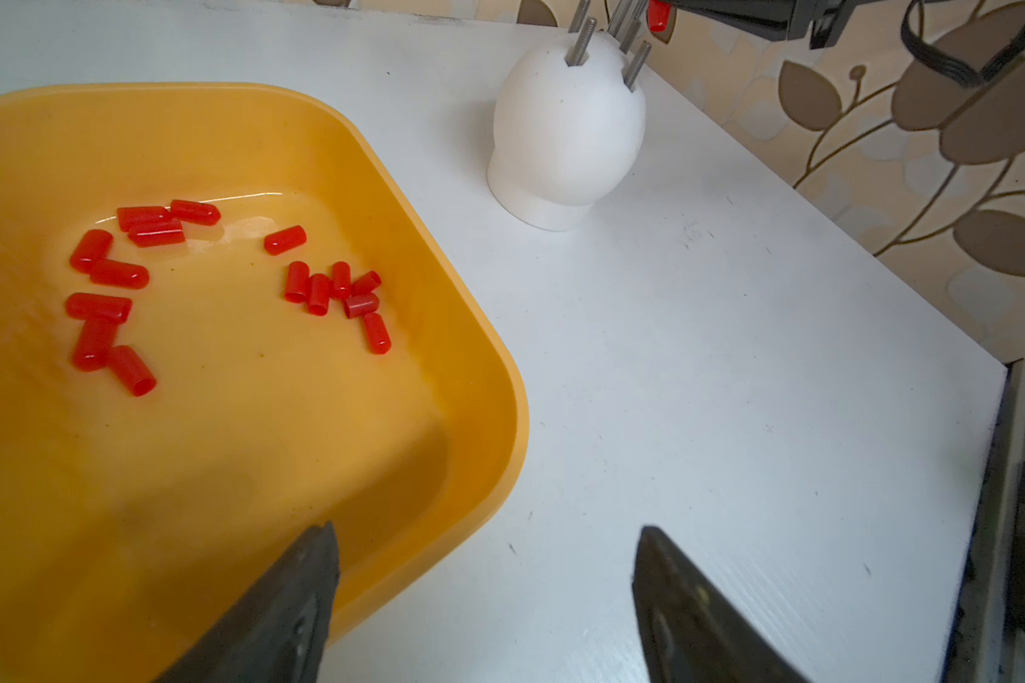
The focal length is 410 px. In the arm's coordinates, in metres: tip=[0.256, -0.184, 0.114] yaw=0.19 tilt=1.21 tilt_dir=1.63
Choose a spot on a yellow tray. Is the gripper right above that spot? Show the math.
Yellow tray: pixel (118, 508)
Going straight down, the gripper lands at: (408, 612)
Gap right in the image: about -0.116 m
Gap up in the image: about 0.026 m
Image right, in the arm's axes = (cos(yaw), sin(yaw)) = (cos(0.19), sin(0.19)) = (0.982, 0.189)
Image up, in the arm's axes = (-sin(yaw), cos(yaw)) = (-0.189, 0.982)
Move = gap right * image right + gap up * image up = -0.116 * (0.982, 0.189) + 0.026 * (-0.189, 0.982) = (-0.119, 0.004) m
Goal = tip + move = (0.256, -0.184) + (-0.119, 0.004) = (0.137, -0.180) m
Length of the move = sqrt((-0.119)^2 + 0.004^2) = 0.119 m
Lined up (within 0.02 m)? 0.119 >= 0.02, so no
